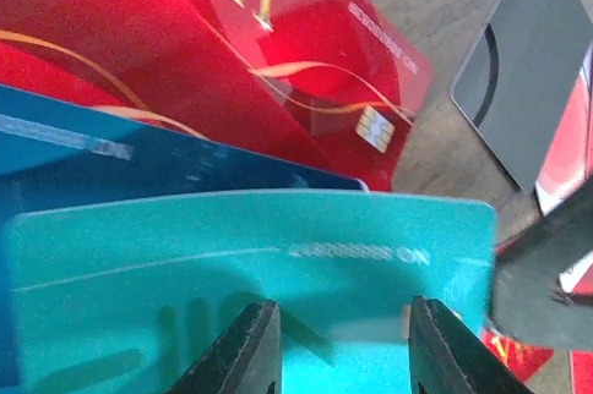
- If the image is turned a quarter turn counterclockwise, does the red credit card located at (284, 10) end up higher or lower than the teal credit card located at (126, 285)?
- Higher
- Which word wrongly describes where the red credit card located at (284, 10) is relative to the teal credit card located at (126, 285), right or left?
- Left
